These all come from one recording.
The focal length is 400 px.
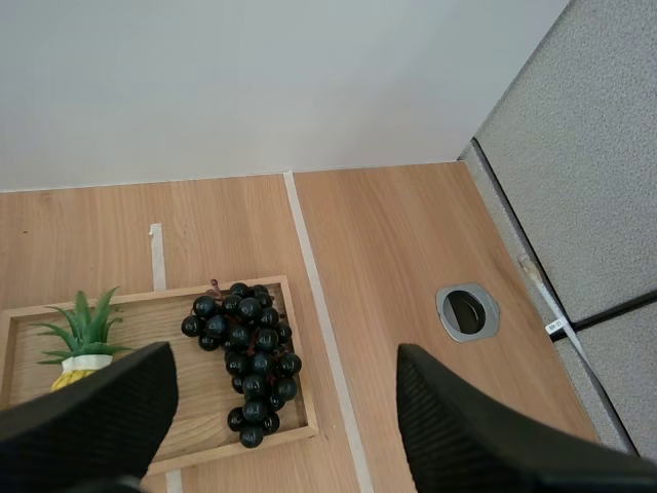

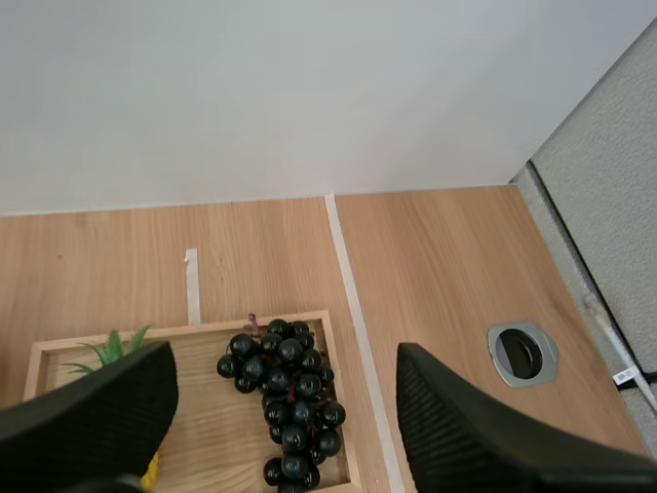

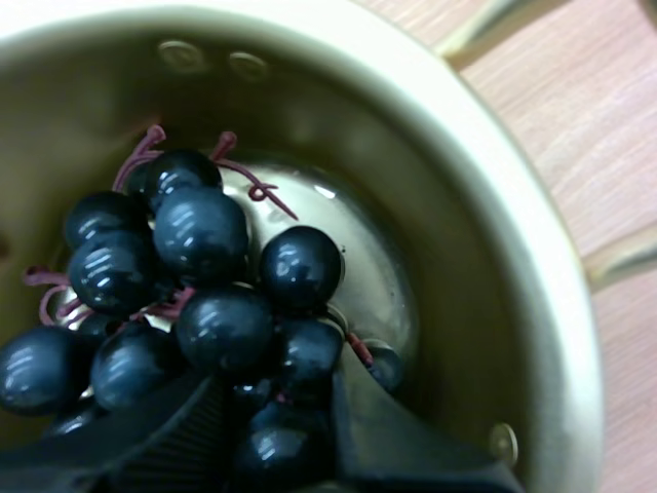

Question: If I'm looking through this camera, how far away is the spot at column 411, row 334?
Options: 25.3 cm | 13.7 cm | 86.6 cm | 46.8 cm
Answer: 13.7 cm

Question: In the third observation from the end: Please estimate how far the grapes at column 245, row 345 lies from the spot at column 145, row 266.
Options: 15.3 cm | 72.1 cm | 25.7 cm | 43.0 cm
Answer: 15.3 cm

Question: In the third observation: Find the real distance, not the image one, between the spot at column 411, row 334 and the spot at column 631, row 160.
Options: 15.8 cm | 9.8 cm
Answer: 9.8 cm

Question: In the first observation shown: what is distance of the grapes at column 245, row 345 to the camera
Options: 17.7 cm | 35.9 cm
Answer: 35.9 cm

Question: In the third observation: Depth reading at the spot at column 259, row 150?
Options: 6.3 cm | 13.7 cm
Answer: 13.7 cm

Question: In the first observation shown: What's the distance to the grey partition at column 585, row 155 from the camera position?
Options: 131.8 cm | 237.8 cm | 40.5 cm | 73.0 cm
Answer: 40.5 cm

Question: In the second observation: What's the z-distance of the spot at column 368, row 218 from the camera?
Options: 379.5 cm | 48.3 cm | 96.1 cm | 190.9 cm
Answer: 48.3 cm

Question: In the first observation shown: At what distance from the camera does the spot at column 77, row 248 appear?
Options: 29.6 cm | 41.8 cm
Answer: 41.8 cm

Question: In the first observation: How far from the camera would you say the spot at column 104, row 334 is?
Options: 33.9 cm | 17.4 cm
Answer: 33.9 cm

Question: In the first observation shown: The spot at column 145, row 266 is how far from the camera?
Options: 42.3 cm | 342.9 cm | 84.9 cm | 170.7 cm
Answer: 42.3 cm

